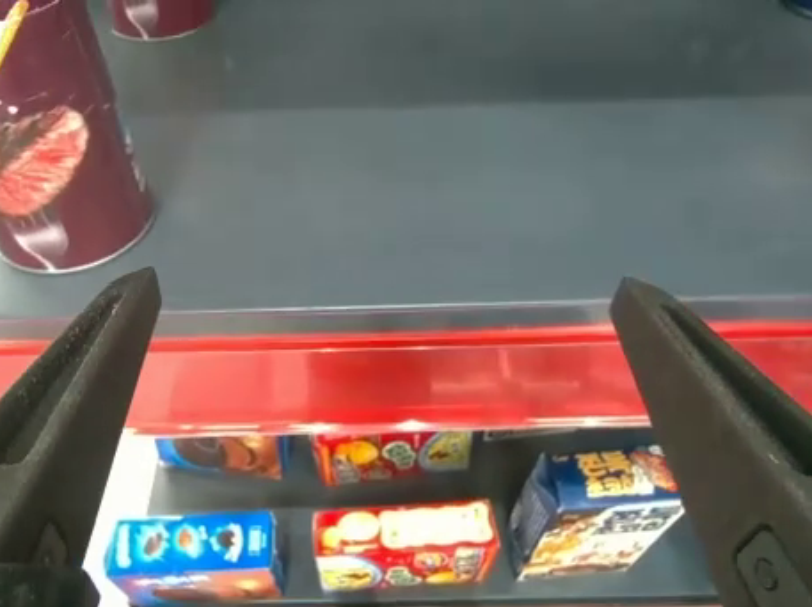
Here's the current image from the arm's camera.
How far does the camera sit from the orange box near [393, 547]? About 47.6 centimetres
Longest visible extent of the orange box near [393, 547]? About 15.1 centimetres
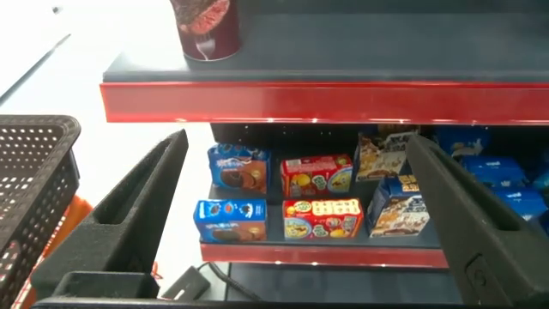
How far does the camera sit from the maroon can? About 26.8 centimetres
